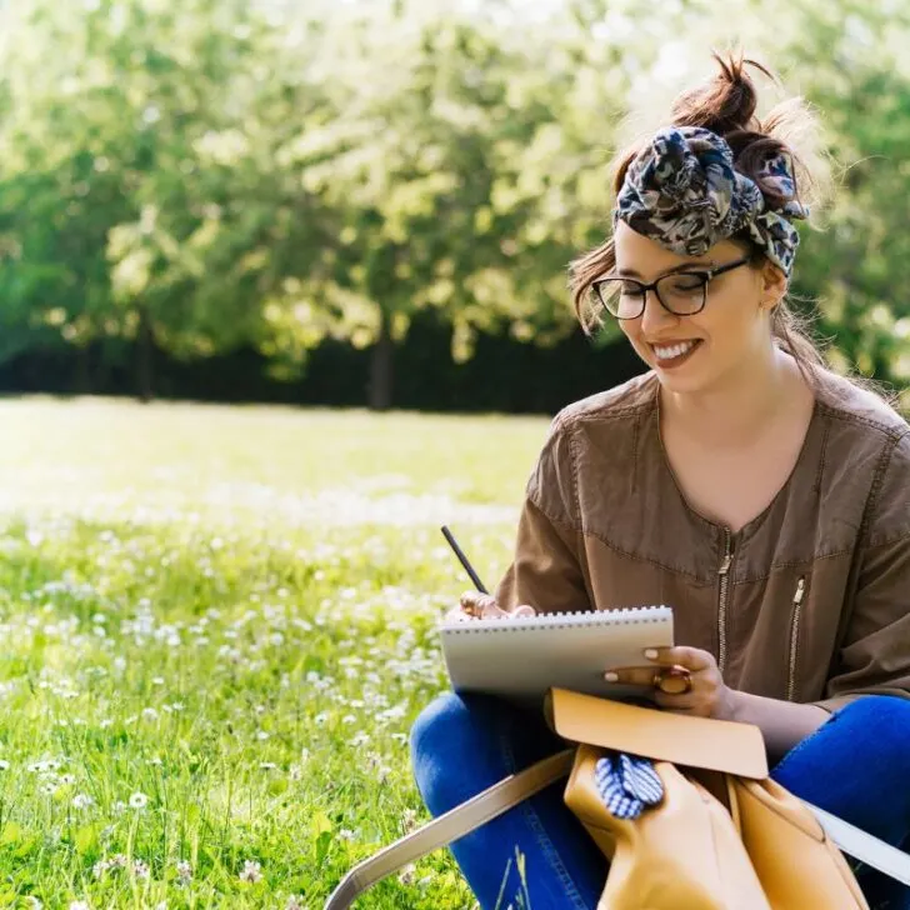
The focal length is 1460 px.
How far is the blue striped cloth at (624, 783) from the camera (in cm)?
217.0
